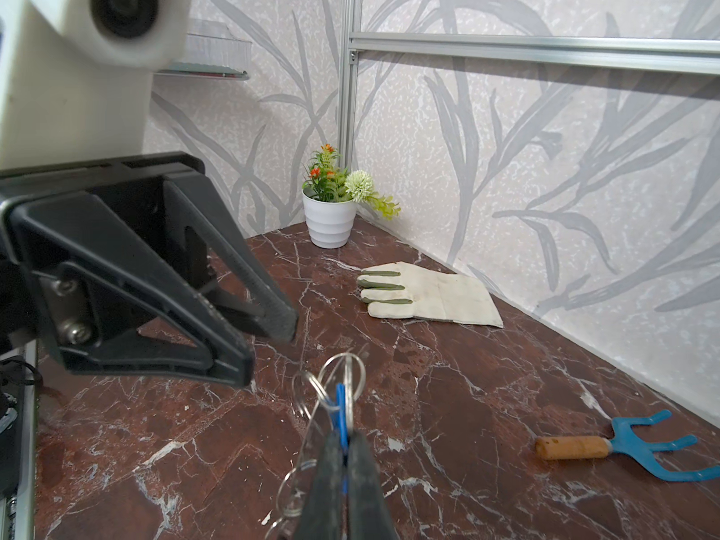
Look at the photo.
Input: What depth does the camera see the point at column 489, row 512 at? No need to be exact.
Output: Close to 33 centimeters.
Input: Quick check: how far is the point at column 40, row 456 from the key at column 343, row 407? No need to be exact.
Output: About 44 centimeters, straight-line.
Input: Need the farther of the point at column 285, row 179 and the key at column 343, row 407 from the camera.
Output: The point at column 285, row 179, by depth.
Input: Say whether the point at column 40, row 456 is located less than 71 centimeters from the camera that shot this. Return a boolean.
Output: true
